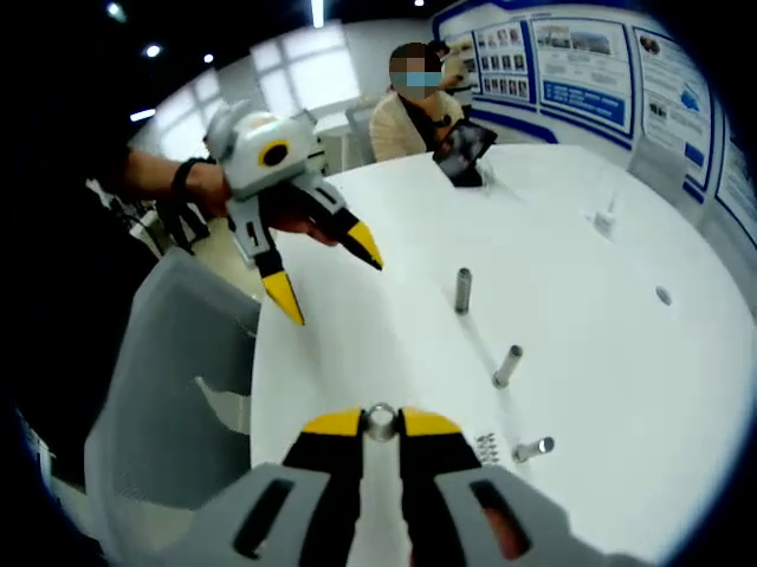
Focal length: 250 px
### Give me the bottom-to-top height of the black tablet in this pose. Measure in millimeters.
It stands 105 millimeters high.

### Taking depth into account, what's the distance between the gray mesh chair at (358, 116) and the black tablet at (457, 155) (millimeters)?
My estimate is 838 millimeters.

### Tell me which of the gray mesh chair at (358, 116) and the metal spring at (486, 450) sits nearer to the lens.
the metal spring

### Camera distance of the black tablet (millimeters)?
Looks like 487 millimeters.

